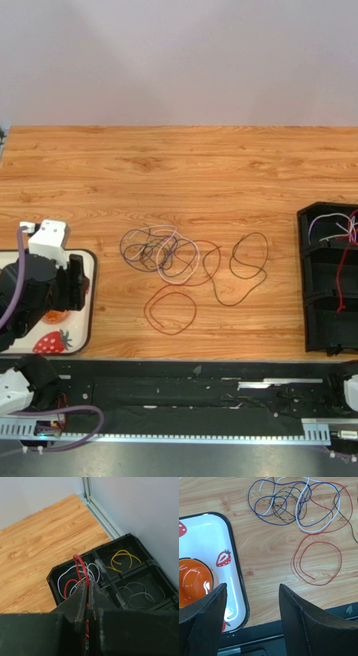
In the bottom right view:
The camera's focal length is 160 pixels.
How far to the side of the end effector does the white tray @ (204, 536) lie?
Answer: Left by 11.2 cm
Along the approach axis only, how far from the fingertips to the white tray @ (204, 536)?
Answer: 20.4 cm
